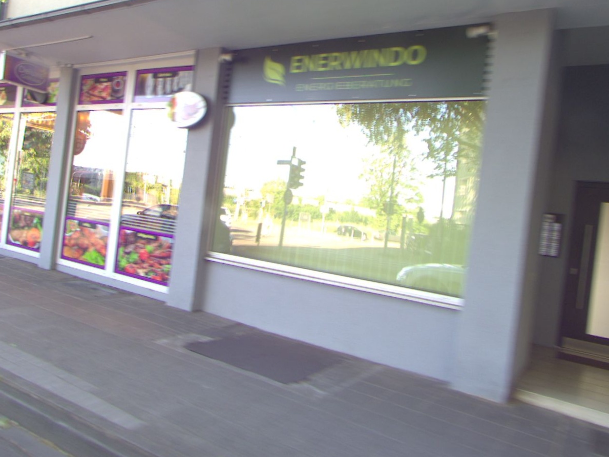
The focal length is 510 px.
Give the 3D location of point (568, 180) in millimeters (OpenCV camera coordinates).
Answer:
(3273, -584, 6605)

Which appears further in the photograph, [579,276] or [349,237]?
[579,276]

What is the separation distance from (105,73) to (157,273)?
3125mm

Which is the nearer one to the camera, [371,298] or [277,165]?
[371,298]

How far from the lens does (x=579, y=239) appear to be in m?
6.62

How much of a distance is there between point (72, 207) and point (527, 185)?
6495 millimetres

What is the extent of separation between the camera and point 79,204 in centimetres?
773

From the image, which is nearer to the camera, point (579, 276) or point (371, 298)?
point (371, 298)

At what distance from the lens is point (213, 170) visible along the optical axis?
615cm

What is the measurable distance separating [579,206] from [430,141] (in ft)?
8.18

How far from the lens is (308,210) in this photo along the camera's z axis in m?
6.23

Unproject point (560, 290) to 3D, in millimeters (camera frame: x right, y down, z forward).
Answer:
(3154, 739, 6604)

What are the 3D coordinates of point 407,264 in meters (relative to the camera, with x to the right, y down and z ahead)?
(1.10, 0.36, 5.57)

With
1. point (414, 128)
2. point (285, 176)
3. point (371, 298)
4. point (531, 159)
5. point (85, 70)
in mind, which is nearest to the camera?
point (531, 159)

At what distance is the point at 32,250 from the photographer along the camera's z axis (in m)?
8.16

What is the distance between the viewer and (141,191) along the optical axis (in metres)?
12.0

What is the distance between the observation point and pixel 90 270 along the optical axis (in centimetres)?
731

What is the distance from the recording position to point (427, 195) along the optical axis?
550cm

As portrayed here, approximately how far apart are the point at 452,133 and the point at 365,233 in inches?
54.3

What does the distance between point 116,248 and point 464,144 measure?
4.80 metres

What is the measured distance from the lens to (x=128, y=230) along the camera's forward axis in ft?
22.9

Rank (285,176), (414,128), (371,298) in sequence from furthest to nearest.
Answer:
(285,176)
(414,128)
(371,298)

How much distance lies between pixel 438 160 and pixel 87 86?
5434mm
